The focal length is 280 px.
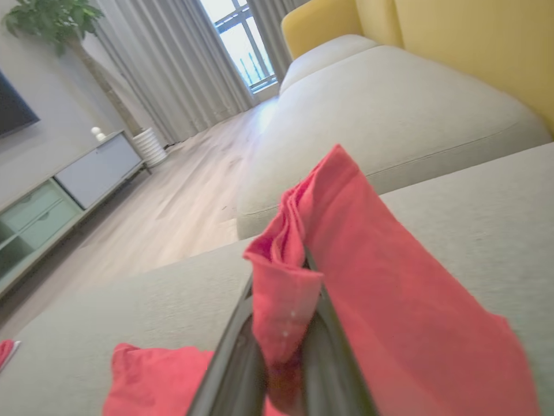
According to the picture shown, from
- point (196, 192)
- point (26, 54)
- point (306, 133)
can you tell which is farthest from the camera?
point (26, 54)

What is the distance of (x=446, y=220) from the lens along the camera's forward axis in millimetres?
255

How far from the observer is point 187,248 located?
1293mm

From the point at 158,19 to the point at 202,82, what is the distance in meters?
0.75

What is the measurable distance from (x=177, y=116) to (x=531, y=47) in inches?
148.83

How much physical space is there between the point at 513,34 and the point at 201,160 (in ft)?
7.59

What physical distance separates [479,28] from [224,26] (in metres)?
3.35

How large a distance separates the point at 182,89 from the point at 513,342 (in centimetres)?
394.0

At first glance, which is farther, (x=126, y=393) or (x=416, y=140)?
(x=416, y=140)

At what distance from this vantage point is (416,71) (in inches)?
28.55

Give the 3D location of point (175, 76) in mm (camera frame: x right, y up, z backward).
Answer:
(-1204, 1549, -3488)

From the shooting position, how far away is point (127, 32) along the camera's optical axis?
3280 mm

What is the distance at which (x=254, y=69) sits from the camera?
11.518ft

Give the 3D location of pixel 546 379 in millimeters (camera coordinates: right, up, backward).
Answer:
(138, -87, -130)

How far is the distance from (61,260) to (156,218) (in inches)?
33.65

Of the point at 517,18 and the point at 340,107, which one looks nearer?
the point at 517,18

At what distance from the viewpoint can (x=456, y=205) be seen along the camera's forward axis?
10.59 inches

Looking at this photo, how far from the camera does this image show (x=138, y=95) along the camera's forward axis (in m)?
3.61

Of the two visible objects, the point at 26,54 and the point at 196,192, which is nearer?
the point at 196,192

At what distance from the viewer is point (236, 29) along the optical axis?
3.32 metres

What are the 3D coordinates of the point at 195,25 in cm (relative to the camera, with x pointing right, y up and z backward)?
(-87.6, 196.8, -320.9)

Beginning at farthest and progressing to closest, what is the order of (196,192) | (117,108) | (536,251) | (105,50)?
(105,50) > (117,108) > (196,192) > (536,251)

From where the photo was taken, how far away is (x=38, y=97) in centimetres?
248.9
